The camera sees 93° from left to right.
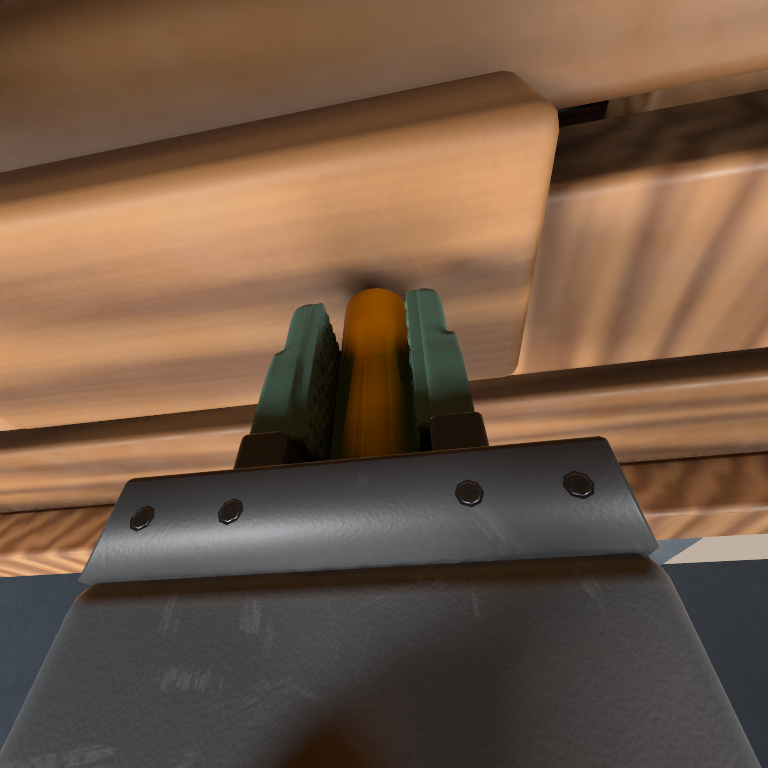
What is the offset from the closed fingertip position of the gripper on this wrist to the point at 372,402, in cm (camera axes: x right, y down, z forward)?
(0.0, 2.1, -2.9)

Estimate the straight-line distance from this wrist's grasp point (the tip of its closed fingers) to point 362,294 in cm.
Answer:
2.0

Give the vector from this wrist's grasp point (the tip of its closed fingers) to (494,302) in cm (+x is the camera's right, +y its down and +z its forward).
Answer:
(5.0, -1.8, 2.1)

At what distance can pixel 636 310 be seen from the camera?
230 millimetres

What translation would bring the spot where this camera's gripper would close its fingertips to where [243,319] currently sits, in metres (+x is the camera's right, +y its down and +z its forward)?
(-0.058, -0.012, 0.027)

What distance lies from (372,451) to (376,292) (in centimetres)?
6.9

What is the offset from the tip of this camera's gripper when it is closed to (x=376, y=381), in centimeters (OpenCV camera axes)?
(0.1, 1.5, -2.4)

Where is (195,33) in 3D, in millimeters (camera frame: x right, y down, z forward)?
(-69, -128, 132)

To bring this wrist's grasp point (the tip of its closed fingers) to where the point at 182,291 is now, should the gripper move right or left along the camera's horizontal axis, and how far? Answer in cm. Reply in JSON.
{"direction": "left", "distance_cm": 7.8}

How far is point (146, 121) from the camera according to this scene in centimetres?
15.2

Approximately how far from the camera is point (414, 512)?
0.061m

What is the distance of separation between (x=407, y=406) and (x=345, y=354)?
1.19 inches

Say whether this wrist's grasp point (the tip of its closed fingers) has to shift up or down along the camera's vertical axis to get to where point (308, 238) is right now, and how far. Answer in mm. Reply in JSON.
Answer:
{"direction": "up", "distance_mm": 36}

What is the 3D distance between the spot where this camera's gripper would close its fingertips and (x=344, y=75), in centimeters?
10.6

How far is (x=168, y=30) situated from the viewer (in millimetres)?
132

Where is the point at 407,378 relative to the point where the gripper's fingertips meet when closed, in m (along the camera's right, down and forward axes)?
(0.011, 0.014, -0.017)

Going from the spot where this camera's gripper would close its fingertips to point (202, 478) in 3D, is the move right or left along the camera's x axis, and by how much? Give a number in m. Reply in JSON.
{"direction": "left", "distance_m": 0.033}

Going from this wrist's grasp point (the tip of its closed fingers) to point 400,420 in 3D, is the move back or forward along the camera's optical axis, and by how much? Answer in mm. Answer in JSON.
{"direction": "back", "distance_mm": 31}

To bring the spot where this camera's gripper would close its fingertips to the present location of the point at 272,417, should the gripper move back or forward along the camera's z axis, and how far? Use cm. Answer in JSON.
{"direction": "back", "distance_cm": 4.3}

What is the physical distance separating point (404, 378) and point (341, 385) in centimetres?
2.0
